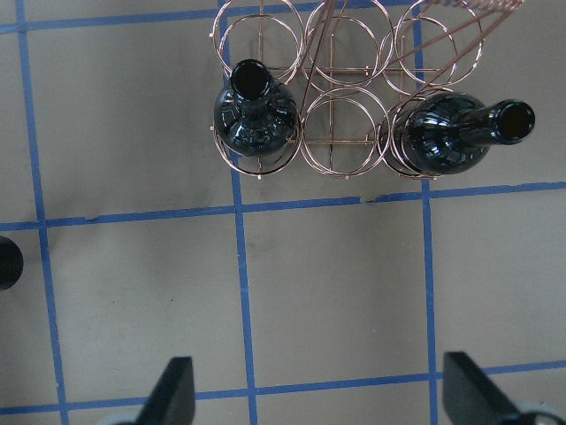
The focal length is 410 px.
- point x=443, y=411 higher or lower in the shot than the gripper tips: lower
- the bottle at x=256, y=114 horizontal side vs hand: left
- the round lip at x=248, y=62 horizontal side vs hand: left
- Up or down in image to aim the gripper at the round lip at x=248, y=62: up
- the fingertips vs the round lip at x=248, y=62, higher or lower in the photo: lower
